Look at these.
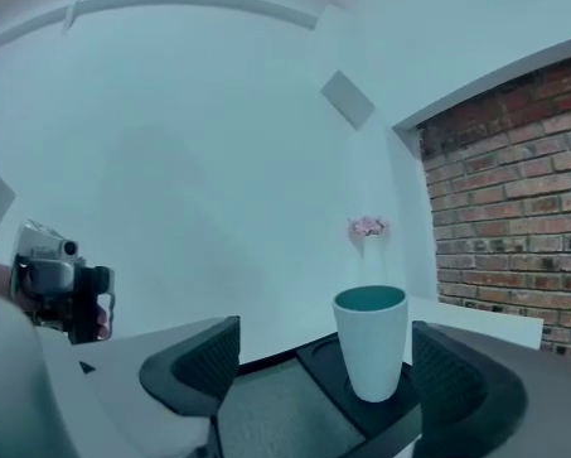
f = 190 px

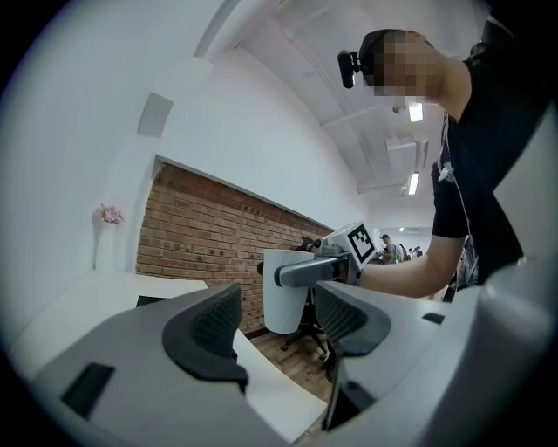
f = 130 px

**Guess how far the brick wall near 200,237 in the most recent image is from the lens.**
About 82.3 centimeters

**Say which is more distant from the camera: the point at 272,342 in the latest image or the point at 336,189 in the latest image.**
The point at 336,189 in the latest image

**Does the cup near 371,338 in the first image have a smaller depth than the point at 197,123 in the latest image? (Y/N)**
Y

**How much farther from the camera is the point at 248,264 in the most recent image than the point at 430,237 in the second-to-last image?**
48.5 centimeters

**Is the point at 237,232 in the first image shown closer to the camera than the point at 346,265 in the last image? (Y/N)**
N

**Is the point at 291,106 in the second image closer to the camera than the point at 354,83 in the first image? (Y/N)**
N

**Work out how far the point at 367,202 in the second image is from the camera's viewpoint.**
About 405.5 centimeters

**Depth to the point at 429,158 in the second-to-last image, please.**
About 56.9 centimeters

